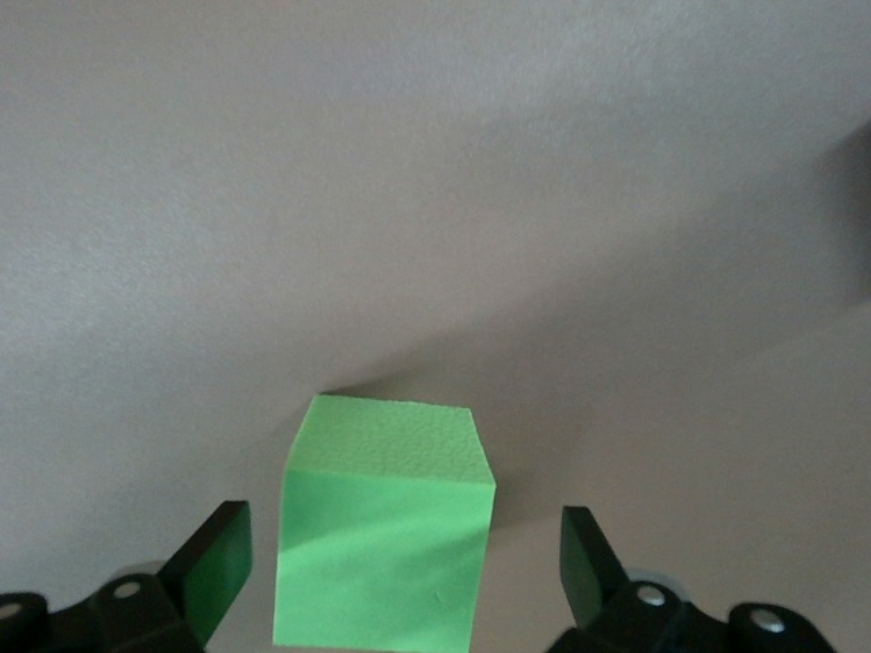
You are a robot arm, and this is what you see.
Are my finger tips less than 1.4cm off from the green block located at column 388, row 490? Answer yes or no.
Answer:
No
